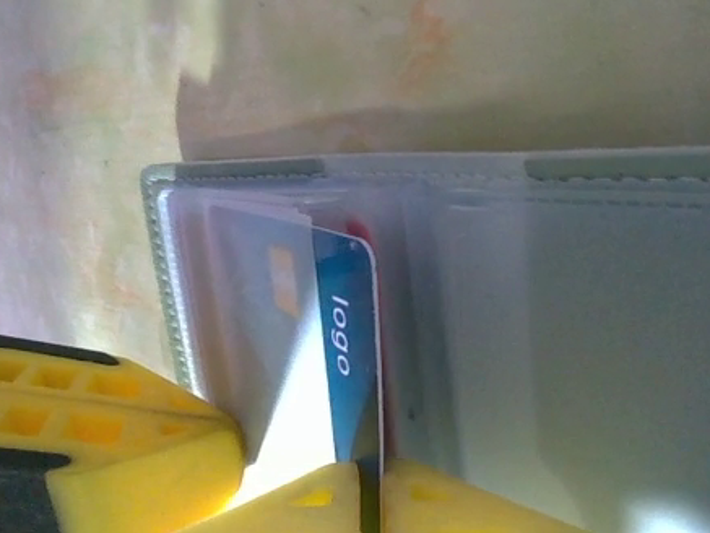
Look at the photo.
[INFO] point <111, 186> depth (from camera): 17.8 centimetres.
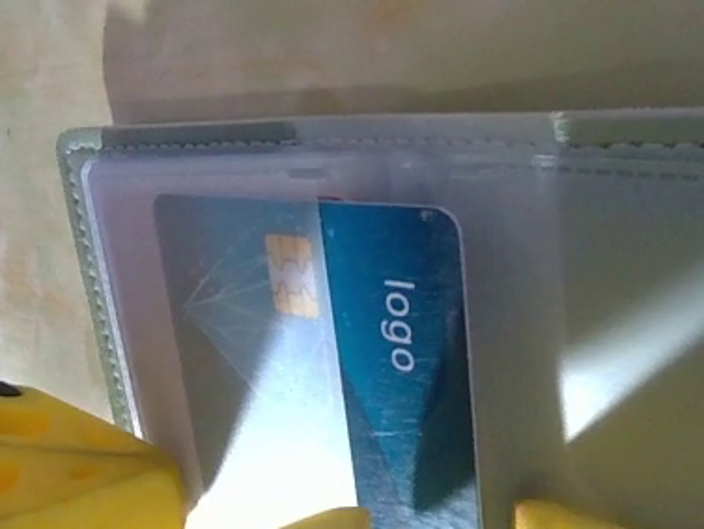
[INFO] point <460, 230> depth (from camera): 8.1 centimetres.
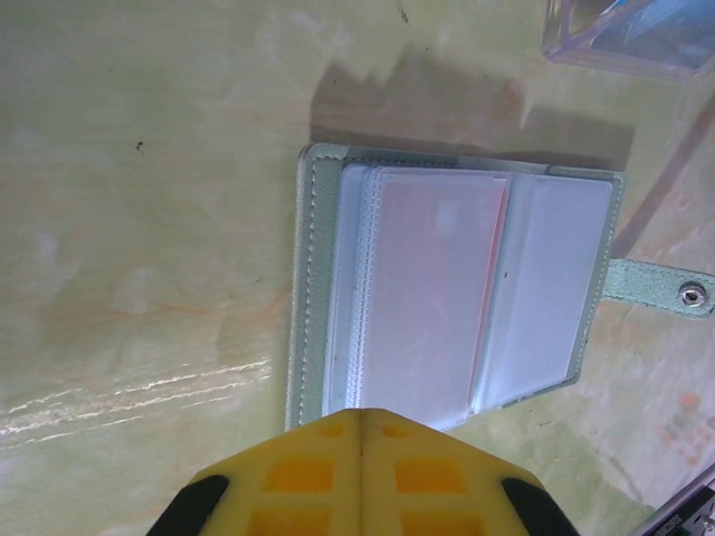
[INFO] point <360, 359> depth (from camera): 13.2 centimetres.
